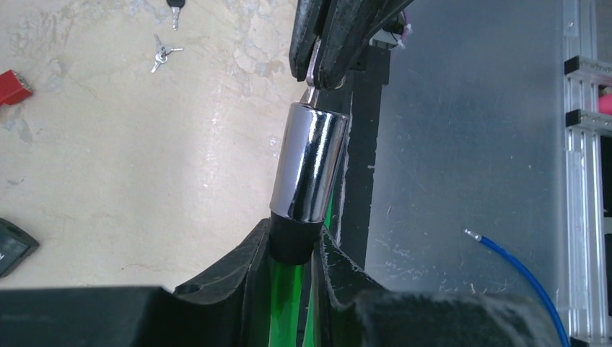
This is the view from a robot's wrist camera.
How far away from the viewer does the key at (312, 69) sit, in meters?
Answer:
0.10 meters.
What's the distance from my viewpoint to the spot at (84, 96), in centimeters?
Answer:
42 centimeters.
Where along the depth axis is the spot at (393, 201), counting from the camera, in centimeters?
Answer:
50 centimeters.
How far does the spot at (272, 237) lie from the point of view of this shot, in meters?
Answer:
0.12 meters.
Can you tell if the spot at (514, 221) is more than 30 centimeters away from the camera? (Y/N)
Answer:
Y.
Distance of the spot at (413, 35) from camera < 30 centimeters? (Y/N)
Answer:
N.
